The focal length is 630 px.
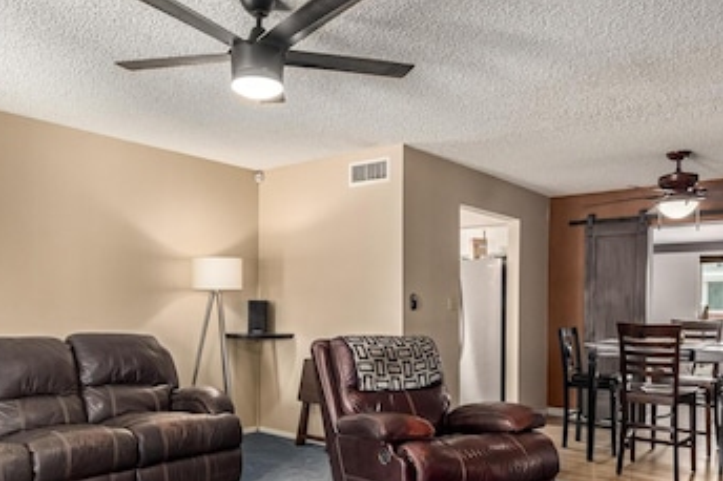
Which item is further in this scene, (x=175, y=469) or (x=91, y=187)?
(x=91, y=187)

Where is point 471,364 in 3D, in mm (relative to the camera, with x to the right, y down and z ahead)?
(1139, 1328, 6700)

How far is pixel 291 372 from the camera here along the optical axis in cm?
550

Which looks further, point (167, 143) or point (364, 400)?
point (167, 143)

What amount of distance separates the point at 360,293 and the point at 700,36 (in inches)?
113

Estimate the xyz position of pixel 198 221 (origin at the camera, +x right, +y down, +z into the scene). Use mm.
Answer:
(-1397, -149, 5280)

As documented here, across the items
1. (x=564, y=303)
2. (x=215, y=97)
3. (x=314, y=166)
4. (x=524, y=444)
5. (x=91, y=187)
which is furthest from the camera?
(x=564, y=303)

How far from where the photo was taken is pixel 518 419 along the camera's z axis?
133 inches

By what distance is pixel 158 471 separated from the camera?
11.1 feet

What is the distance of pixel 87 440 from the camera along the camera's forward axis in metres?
3.13

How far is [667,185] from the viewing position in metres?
5.13

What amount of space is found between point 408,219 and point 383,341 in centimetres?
144

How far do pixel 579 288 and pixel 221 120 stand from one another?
4373mm

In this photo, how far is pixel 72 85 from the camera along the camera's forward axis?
3.57 metres

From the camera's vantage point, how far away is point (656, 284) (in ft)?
33.7

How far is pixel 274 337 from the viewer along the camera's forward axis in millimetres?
5368

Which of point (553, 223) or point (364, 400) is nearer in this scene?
point (364, 400)

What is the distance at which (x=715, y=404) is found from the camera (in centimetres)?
491

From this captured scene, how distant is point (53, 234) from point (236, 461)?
2.03m

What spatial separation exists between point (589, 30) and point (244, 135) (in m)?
2.50

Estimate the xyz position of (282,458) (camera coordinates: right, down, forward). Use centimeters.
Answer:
(-61, 166, 462)

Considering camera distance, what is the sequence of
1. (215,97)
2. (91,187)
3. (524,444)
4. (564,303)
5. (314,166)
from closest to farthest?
(524,444), (215,97), (91,187), (314,166), (564,303)

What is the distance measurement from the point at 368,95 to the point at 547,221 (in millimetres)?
3962
